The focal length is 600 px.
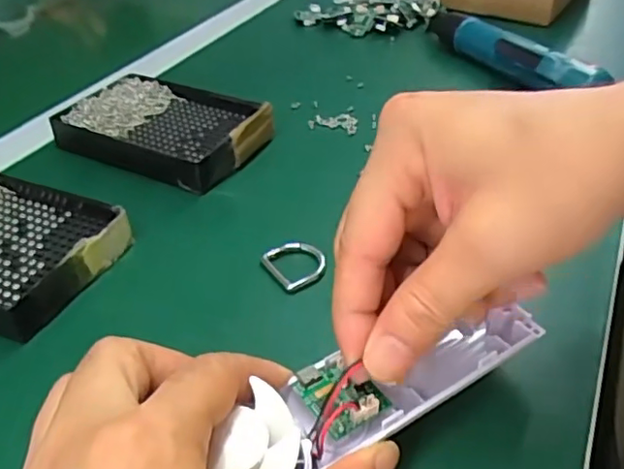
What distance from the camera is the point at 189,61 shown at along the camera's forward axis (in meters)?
0.566

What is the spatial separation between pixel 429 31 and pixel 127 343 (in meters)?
0.499

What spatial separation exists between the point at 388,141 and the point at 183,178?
0.707 feet

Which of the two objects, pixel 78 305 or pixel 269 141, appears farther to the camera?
pixel 269 141

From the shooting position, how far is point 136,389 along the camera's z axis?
0.205 m

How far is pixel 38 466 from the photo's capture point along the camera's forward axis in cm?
17.3

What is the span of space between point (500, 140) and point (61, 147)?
1.145 ft

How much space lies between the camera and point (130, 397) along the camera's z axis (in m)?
0.197

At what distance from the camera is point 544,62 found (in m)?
0.467

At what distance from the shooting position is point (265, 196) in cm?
39.6

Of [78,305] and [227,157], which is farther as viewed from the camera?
[227,157]

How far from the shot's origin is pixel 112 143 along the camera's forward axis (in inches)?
16.30

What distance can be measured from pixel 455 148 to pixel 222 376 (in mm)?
106

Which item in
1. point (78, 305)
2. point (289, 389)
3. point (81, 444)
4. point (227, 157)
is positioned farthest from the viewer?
point (227, 157)

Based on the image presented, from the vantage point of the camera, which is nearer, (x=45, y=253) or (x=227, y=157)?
(x=45, y=253)

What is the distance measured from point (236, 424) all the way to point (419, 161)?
0.108 metres

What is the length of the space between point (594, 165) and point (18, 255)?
0.943ft

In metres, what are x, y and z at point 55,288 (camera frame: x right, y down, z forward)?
(-0.130, 0.027, 0.304)

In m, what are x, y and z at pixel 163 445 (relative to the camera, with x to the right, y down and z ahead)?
(-0.040, 0.056, 0.161)

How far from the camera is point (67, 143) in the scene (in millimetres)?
433

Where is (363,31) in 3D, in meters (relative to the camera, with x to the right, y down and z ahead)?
(0.053, -0.206, 0.609)

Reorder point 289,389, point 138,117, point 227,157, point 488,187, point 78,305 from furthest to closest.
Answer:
1. point 138,117
2. point 227,157
3. point 78,305
4. point 289,389
5. point 488,187

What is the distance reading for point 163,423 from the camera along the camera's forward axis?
0.166 meters
